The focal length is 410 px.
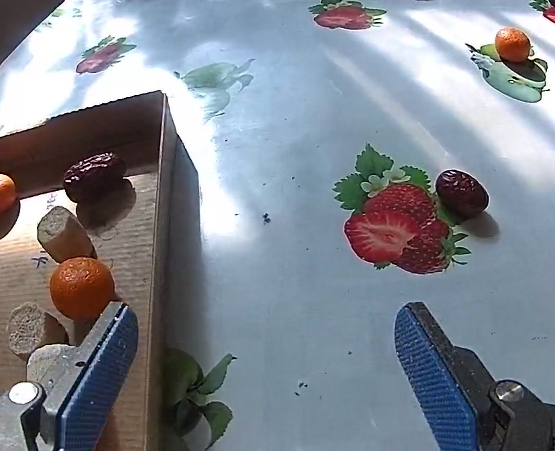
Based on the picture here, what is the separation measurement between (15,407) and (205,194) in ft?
0.639

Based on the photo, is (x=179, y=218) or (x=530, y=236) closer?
(x=530, y=236)

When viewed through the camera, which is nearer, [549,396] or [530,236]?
[549,396]

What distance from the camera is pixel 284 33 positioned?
1.188 feet

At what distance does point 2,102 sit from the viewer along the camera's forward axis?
37.2 cm

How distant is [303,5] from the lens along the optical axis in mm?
399

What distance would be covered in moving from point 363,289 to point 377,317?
0.016m

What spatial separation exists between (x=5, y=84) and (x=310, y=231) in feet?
1.340

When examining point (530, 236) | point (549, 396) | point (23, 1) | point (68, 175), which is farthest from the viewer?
point (23, 1)

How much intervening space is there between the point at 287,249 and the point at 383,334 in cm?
6.9

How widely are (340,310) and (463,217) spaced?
89 millimetres

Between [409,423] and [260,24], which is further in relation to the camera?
[260,24]

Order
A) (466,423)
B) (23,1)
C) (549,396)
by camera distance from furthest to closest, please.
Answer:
(23,1), (549,396), (466,423)

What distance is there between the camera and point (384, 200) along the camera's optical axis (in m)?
0.231

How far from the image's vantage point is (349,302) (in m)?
0.197

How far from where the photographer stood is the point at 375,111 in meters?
0.277

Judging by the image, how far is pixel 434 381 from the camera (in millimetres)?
90

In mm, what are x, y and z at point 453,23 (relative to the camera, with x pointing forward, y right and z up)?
(341, 174, 194)

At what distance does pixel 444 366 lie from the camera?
3.42 inches

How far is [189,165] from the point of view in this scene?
0.892 ft

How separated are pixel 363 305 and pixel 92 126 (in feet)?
0.732

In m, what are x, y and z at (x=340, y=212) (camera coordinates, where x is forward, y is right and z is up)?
(0.230, 0.035, 0.007)

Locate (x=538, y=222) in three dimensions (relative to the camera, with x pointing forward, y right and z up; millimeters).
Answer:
(204, 151, -1)
